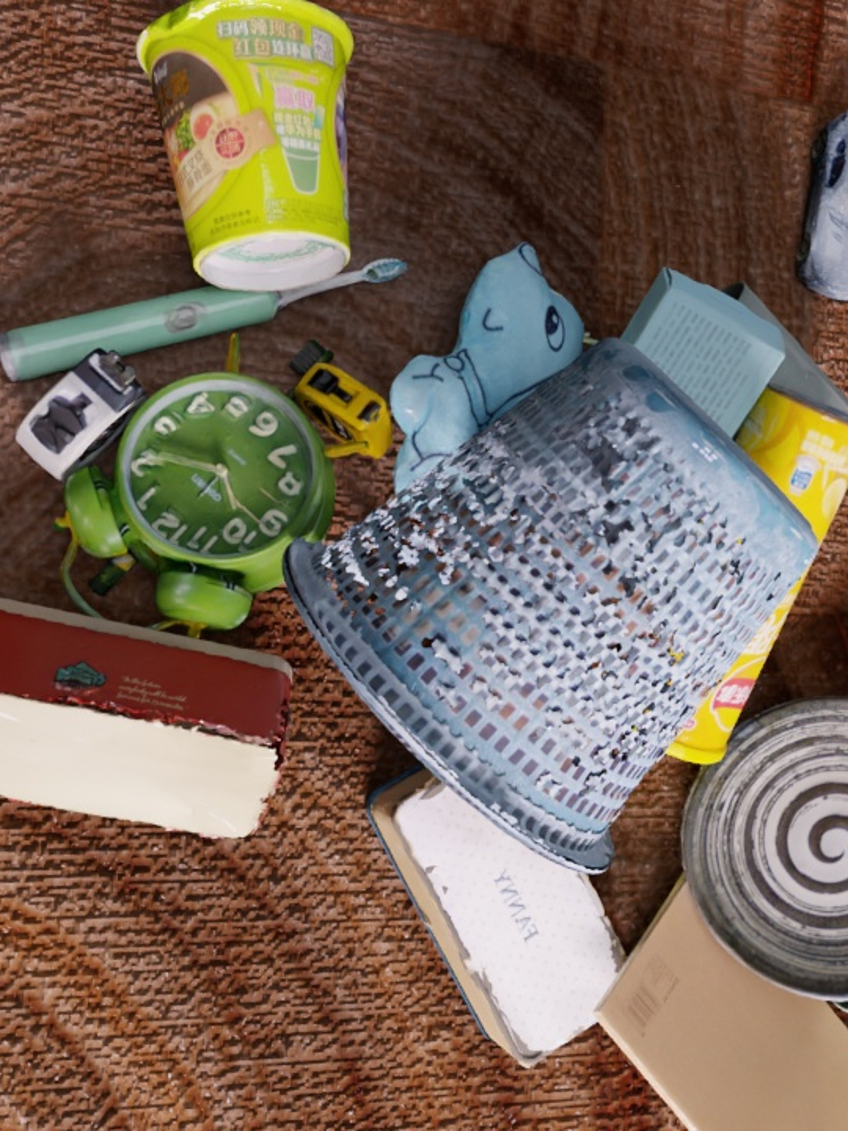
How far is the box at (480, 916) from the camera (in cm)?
80.6
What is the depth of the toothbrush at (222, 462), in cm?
78.6
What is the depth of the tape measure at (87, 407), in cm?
73.8
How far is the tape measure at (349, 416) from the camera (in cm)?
79.2
